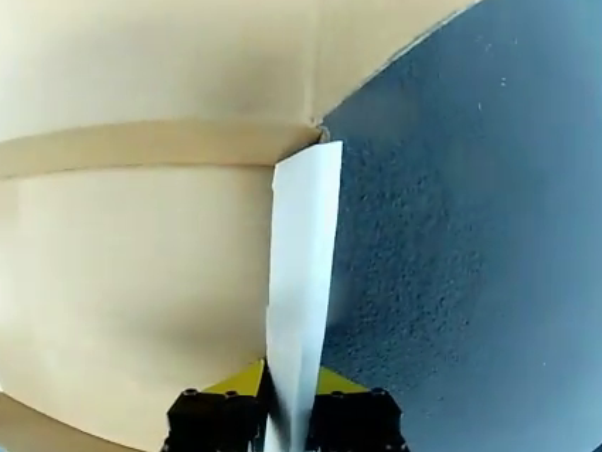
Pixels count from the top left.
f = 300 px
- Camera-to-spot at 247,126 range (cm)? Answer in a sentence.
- In camera coordinates, the spot at 247,126 has a depth of 8.1 cm.
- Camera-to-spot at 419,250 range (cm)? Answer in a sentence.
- In camera coordinates, the spot at 419,250 has a depth of 9.9 cm.
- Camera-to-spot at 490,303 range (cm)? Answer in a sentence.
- In camera coordinates, the spot at 490,303 has a depth of 10.3 cm.
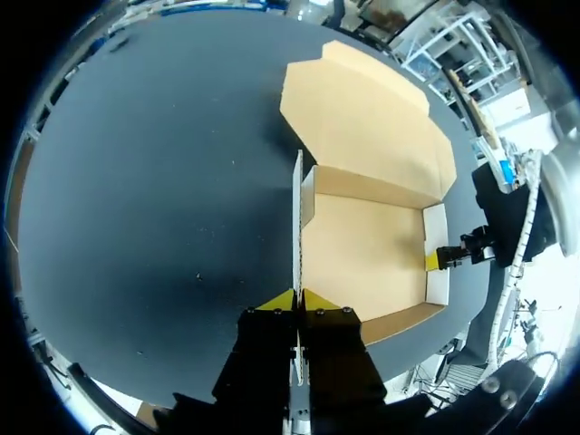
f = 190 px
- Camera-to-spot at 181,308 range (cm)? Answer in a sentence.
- In camera coordinates, the spot at 181,308 has a depth of 12.9 cm.
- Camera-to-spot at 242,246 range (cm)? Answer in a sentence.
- In camera coordinates, the spot at 242,246 has a depth of 15.5 cm.
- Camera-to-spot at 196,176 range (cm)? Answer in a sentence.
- In camera coordinates, the spot at 196,176 has a depth of 14.9 cm.
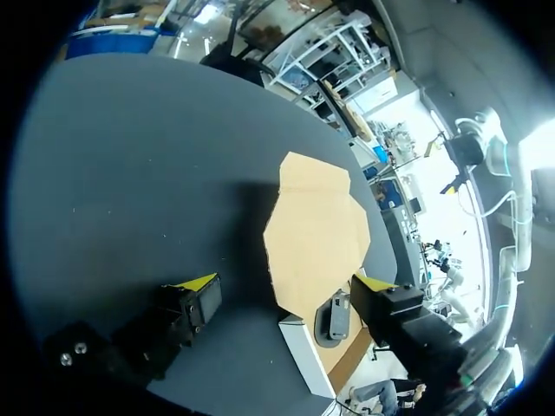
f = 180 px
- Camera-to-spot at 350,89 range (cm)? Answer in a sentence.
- In camera coordinates, the spot at 350,89 has a depth of 285.9 cm.
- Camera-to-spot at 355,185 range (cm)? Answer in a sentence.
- In camera coordinates, the spot at 355,185 has a depth of 59.5 cm.
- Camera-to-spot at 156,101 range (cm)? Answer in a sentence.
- In camera coordinates, the spot at 156,101 has a depth of 17.1 cm.
